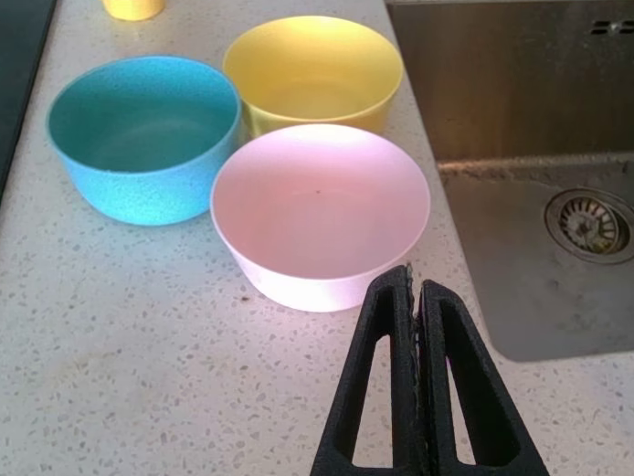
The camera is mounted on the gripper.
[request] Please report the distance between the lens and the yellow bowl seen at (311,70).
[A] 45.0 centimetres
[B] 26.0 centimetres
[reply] A
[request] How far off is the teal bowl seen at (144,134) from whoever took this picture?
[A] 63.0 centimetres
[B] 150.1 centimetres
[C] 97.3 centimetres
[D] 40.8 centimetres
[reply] D
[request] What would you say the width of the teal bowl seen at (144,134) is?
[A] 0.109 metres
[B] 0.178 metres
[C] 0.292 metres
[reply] A
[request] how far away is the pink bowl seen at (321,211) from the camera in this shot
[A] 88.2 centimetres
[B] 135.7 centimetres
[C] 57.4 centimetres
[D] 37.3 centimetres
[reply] D
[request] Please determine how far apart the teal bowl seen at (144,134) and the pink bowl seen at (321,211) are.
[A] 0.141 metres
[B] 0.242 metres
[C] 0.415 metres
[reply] A
